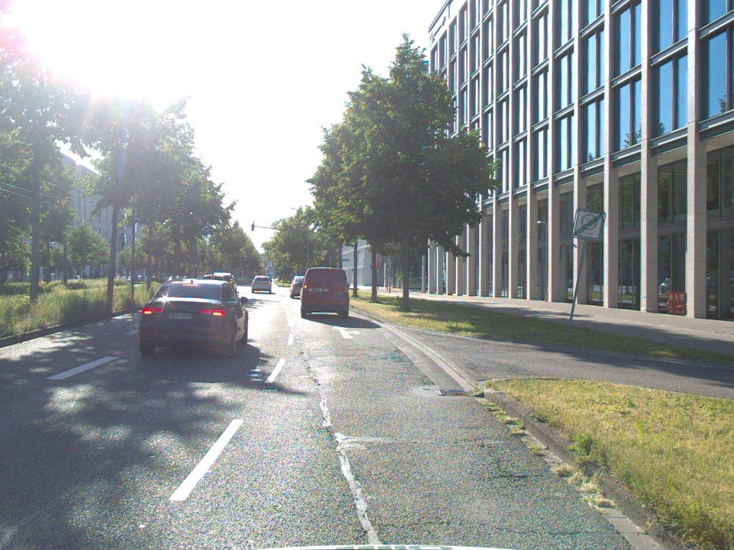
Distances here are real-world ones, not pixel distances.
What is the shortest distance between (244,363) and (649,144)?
84.6ft

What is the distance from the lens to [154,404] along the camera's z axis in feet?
28.7

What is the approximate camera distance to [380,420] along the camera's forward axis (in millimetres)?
8137

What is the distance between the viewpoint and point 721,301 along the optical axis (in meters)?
33.6

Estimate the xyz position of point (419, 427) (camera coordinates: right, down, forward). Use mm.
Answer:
(559, 1537, 7822)

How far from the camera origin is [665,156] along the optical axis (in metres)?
33.1

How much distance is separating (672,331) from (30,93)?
19.7 meters

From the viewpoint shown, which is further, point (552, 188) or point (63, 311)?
point (552, 188)

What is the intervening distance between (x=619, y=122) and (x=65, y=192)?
138 ft

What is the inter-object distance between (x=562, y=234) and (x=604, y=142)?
15564 millimetres

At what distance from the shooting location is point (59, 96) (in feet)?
65.4

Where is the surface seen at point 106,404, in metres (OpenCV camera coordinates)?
(-3.08, 1.45, 8.72)

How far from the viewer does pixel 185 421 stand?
25.8 feet

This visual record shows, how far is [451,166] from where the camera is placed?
28.8m

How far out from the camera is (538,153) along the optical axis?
158ft

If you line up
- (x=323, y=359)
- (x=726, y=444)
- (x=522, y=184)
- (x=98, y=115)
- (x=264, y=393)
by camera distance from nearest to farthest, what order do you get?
(x=726, y=444), (x=264, y=393), (x=323, y=359), (x=98, y=115), (x=522, y=184)

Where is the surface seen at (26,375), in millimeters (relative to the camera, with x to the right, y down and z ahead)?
(-5115, 1438, 11064)

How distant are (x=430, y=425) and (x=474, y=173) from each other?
22.7 m

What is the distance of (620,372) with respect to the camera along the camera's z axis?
12614 millimetres

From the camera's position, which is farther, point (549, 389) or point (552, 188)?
point (552, 188)

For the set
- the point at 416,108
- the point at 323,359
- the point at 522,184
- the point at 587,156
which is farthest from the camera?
the point at 522,184

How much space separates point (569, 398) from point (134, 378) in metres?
6.17

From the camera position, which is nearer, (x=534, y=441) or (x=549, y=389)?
(x=534, y=441)
